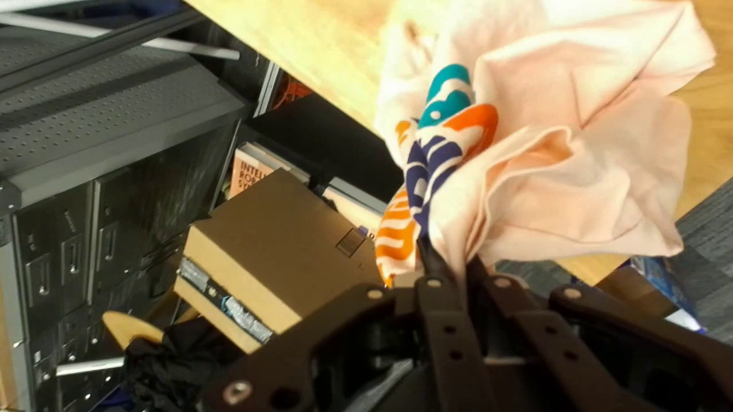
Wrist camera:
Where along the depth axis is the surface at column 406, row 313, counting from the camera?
about 4.7 in
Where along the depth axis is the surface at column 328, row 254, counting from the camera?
about 31.9 in
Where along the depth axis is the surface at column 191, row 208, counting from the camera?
about 64.6 in
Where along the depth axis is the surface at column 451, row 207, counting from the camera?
about 5.8 in
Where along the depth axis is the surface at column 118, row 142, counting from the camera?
about 41.2 in
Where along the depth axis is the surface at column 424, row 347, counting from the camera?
about 3.7 in
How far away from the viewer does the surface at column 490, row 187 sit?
about 5.9 in
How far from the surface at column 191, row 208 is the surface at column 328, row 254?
about 40.8 in
